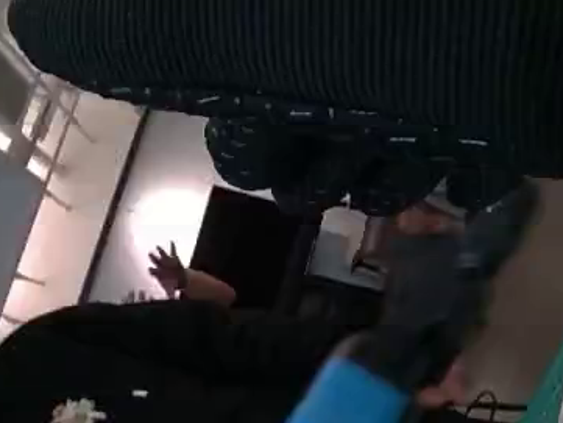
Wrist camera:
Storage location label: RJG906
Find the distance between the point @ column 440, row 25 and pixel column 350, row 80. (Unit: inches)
0.5 in.
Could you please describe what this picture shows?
The picture shows a blurry, tilted indoor scene in which dark shapes fill much of the foreground and a hand with spread fingers appears against a bright wall.
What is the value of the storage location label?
The storage location label is RJG906.
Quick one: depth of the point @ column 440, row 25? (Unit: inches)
3.0 in.
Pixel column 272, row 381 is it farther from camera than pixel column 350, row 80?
Yes.
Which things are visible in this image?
Dark ribbed object, hand, pale wall, bright blue object
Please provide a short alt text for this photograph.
A tilted, dim indoor view with a dark ribbed object across the top and a hand in the background.
